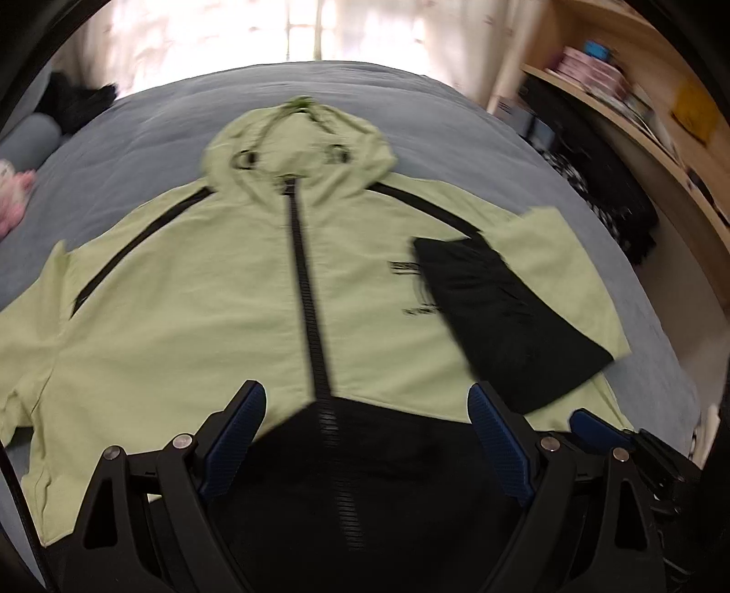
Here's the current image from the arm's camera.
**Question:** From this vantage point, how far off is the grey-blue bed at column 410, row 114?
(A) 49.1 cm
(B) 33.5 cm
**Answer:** (A) 49.1 cm

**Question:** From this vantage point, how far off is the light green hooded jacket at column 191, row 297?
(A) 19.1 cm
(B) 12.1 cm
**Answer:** (A) 19.1 cm

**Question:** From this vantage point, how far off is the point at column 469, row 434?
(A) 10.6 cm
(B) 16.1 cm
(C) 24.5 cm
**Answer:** (B) 16.1 cm

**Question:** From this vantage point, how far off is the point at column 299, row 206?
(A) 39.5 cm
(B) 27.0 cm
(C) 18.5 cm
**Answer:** (B) 27.0 cm

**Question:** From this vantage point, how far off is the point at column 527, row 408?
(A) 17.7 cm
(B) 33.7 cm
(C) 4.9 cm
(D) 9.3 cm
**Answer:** (A) 17.7 cm

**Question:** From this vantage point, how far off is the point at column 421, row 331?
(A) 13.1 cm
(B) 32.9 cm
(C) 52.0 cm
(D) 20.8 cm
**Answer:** (D) 20.8 cm

